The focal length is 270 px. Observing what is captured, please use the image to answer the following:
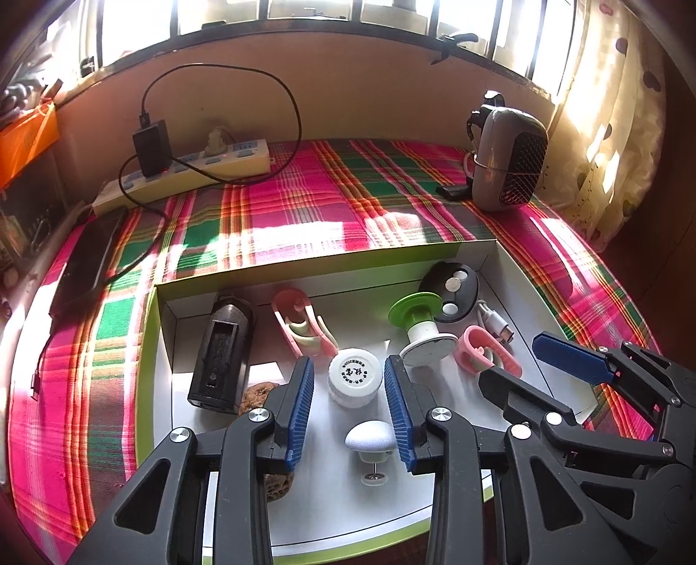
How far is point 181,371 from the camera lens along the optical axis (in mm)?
132

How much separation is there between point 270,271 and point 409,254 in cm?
8.9

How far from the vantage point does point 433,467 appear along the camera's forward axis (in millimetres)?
65

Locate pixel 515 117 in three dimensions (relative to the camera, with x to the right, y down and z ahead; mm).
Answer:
(176, -187, 194)

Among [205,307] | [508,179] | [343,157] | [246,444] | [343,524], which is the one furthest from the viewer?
[343,157]

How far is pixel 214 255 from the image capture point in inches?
7.71

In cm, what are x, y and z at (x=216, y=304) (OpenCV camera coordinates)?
(-7.5, 0.5, 14.0)

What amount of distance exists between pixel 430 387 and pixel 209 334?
4.94 inches

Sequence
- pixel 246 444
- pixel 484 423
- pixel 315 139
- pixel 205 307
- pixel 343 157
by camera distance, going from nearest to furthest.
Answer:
pixel 246 444 → pixel 484 423 → pixel 205 307 → pixel 343 157 → pixel 315 139

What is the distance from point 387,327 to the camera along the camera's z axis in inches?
6.57

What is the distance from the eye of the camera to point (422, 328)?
0.14m

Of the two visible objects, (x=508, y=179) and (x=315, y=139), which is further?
(x=315, y=139)

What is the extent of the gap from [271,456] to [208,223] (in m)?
0.23

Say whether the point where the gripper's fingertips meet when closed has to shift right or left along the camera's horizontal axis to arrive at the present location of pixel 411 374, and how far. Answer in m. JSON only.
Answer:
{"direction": "right", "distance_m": 0.037}

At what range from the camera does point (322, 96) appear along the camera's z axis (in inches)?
13.38

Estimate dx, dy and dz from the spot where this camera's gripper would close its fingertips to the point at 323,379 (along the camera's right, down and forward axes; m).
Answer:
(-0.013, 0.011, 0.012)

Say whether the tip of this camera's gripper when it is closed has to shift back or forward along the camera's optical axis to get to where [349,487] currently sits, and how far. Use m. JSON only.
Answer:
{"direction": "back", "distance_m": 0.025}

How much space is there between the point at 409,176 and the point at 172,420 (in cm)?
36.0

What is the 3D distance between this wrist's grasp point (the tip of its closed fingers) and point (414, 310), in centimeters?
4.9

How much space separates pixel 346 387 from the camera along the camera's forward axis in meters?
0.12

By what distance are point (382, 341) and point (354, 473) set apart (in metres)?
0.08

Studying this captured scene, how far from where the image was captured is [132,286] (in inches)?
6.72

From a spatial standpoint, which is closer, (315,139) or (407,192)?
(407,192)

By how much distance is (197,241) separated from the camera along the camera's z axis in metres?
0.21

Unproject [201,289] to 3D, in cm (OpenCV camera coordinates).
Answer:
(-8.7, -0.4, 14.2)

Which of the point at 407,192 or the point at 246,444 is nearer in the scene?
the point at 246,444

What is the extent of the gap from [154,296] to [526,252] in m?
0.33
